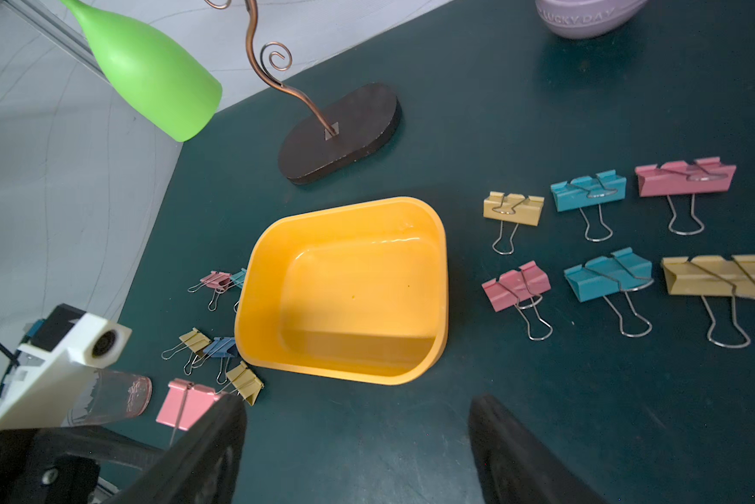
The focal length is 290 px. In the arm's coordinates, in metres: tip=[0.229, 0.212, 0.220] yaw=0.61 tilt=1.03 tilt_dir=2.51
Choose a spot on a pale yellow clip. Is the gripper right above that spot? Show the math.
Pale yellow clip: at (515, 207)
Going straight down, the gripper lands at: (461, 414)
Offset right in the image ≈ 0.083 m
Offset up in the image ≈ 0.173 m
Image right, in the arm's axes = (cos(yaw), sin(yaw)) = (cos(0.61), sin(0.61)) = (0.820, 0.573)
Image up, in the arm's axes = (-sin(yaw), cos(yaw)) = (-0.573, 0.820)
Move = offset right * image right + offset up * image up = 0.083 * (0.820, 0.573) + 0.173 * (-0.573, 0.820) = (-0.031, 0.189) m
Goal = tip + move = (0.229, 0.212) + (-0.031, 0.189) = (0.198, 0.401) m
Distance to move = sqrt((-0.031)^2 + 0.189^2) = 0.192 m
Lined up (within 0.02 m)? 0.192 >= 0.02, so no
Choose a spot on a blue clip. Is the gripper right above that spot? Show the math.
Blue clip: at (587, 191)
Going straight down, the gripper lands at: (461, 414)
Offset right in the image ≈ 0.143 m
Offset up in the image ≈ 0.172 m
Image right, in the arm's axes = (cos(yaw), sin(yaw)) = (cos(0.61), sin(0.61)) = (0.820, 0.573)
Image up, in the arm's axes = (-sin(yaw), cos(yaw)) = (-0.573, 0.820)
Move = offset right * image right + offset up * image up = 0.143 * (0.820, 0.573) + 0.172 * (-0.573, 0.820) = (0.019, 0.223) m
Goal = tip + move = (0.229, 0.212) + (0.019, 0.223) = (0.248, 0.435) m
Distance to move = sqrt(0.019^2 + 0.223^2) = 0.224 m
Lined up (within 0.02 m)? 0.224 >= 0.02, so no
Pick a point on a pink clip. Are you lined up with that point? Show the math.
Pink clip: at (679, 177)
Going straight down, the gripper lands at: (461, 414)
Offset right in the image ≈ 0.206 m
Offset up in the image ≈ 0.168 m
Image right, in the arm's axes = (cos(yaw), sin(yaw)) = (cos(0.61), sin(0.61)) = (0.820, 0.573)
Image up, in the arm's axes = (-sin(yaw), cos(yaw)) = (-0.573, 0.820)
Move = offset right * image right + offset up * image up = 0.206 * (0.820, 0.573) + 0.168 * (-0.573, 0.820) = (0.073, 0.256) m
Goal = tip + move = (0.229, 0.212) + (0.073, 0.256) = (0.302, 0.468) m
Distance to move = sqrt(0.073^2 + 0.256^2) = 0.266 m
Lined up (within 0.02 m)? 0.266 >= 0.02, so no
